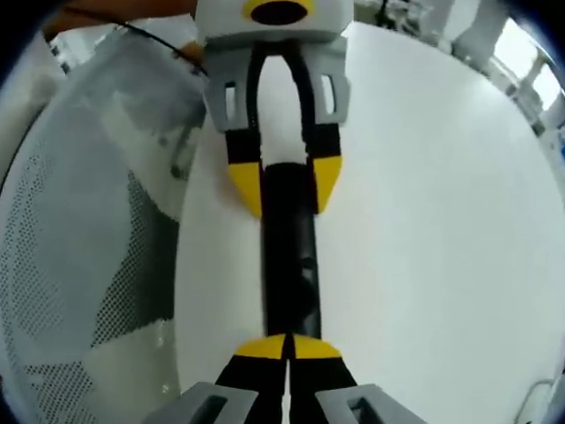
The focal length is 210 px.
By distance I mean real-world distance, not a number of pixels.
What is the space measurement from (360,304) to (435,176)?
0.16m

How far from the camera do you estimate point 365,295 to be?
0.462 feet

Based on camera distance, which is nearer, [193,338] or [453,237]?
[193,338]

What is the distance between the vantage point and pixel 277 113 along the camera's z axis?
212mm

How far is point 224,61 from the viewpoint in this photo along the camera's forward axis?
102mm

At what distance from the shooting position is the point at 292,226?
14.8 cm

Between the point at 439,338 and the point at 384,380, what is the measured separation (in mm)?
65

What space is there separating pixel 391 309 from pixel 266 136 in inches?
7.68

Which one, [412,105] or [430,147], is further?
[412,105]

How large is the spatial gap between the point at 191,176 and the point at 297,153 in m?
0.10

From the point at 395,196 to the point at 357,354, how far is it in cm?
14.1

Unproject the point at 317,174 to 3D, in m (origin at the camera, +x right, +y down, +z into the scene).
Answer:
(0.024, -0.026, 0.139)

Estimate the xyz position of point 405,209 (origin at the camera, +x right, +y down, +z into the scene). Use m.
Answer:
(0.113, -0.005, 0.166)

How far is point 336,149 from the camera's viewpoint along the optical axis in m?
0.13

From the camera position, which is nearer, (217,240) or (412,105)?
(217,240)

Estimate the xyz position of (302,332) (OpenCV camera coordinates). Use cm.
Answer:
(1.3, 8.0, 11.9)

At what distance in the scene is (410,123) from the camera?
0.21m

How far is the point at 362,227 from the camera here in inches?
6.34

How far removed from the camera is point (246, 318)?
0.452ft

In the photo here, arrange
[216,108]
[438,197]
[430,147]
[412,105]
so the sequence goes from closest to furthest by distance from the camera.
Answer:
[216,108]
[438,197]
[430,147]
[412,105]

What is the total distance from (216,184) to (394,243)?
163mm

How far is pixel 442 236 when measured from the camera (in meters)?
0.15

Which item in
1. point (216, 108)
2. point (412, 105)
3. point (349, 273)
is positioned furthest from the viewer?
point (412, 105)
